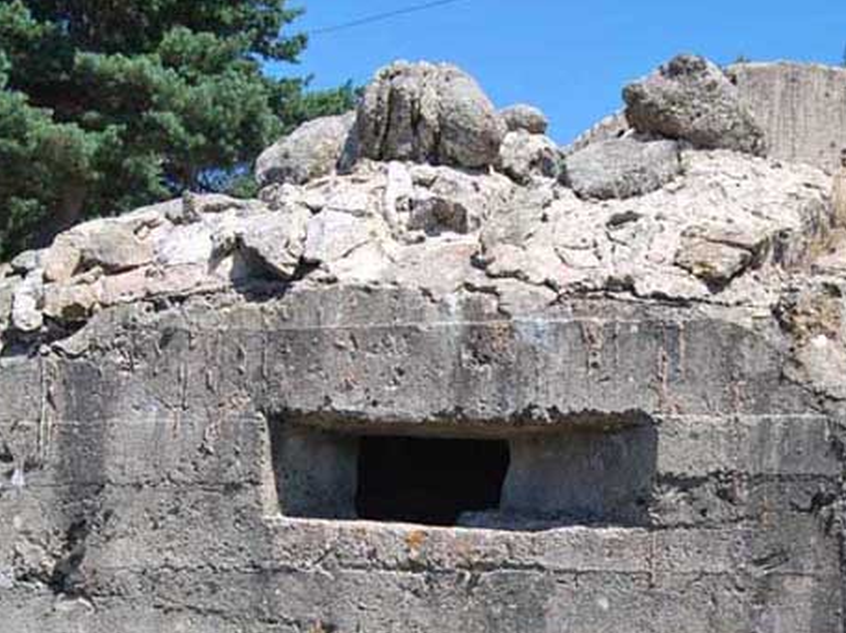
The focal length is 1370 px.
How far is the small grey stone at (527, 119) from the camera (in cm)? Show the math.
Opposite edges: (501, 114), (548, 121)
Actual size ≈ 20.3 cm
Size in pixels = sqrt((548 - 501)^2 + (121 - 114)^2) = 48 px
Distance = focal length * actual size / size in pixels = 1370 * 20.3 / 48 = 579.4 cm
